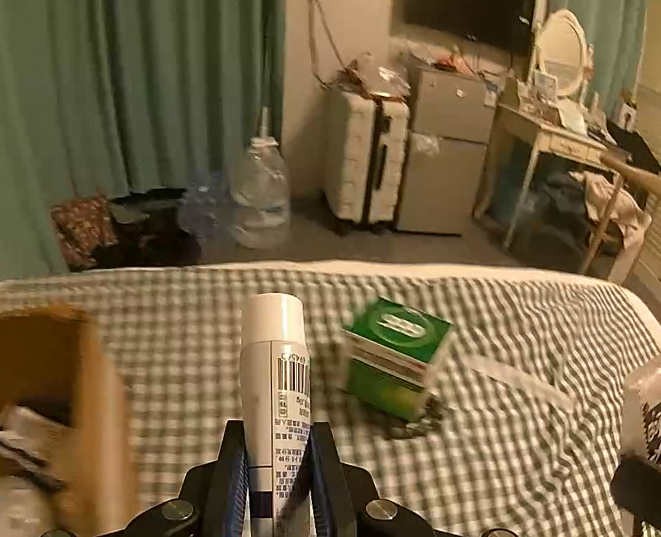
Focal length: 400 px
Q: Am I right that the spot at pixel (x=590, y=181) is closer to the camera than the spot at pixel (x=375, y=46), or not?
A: Yes.
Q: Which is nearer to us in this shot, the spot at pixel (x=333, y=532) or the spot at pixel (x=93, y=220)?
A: The spot at pixel (x=333, y=532).
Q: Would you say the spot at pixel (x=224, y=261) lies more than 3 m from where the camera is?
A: No.
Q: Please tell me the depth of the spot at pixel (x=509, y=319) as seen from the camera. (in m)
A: Approximately 0.49 m.
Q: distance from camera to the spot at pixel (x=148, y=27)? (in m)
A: Approximately 1.51 m.
